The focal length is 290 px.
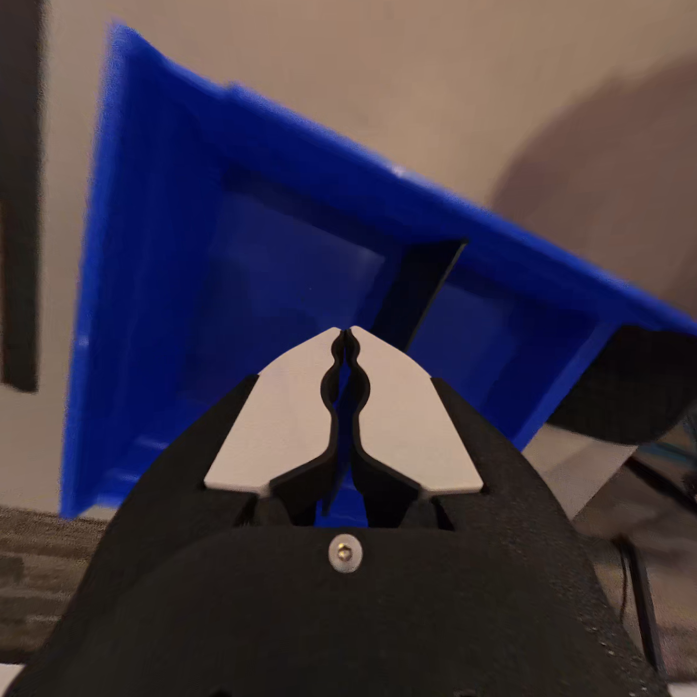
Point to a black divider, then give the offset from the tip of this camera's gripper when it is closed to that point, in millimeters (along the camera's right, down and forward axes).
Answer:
(433, 286), offset (46, -25, 10)

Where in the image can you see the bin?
[188,264]

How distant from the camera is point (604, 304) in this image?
0.170 metres

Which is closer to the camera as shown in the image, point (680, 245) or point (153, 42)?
point (153, 42)

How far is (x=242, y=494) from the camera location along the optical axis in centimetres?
6.2

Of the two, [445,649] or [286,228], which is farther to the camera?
[286,228]

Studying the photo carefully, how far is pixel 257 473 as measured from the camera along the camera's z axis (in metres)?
0.066

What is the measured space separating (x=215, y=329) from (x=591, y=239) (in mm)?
303

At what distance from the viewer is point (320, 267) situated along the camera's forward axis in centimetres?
21.5

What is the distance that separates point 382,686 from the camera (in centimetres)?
3.7

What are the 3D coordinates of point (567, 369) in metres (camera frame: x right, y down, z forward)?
(0.161, 0.016, 0.215)

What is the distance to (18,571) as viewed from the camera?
1.319 meters

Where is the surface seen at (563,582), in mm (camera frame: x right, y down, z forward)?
(37, 40, 50)

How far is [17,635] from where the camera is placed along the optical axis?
4.932 feet

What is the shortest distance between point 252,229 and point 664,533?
8.855ft

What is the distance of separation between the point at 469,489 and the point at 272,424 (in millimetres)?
50

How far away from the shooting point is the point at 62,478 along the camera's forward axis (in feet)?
0.470

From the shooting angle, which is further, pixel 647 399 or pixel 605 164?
pixel 647 399

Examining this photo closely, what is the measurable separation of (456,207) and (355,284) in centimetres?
11.3
